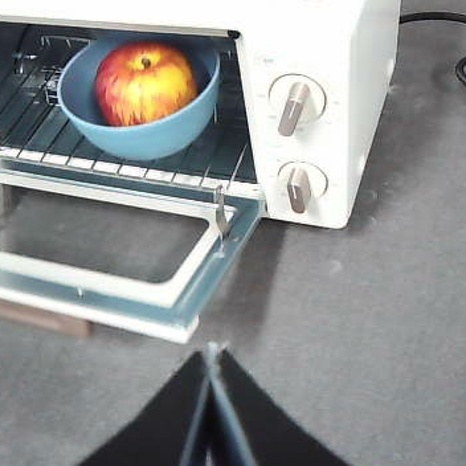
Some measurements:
Q1. Turning the image 90 degrees counterclockwise, in which half would the apple land, top or bottom? Return JSON.
A1. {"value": "bottom"}

Q2. Which of the image's two halves, left or right, should you print if you want the apple in the print? Return JSON.
A2. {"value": "left"}

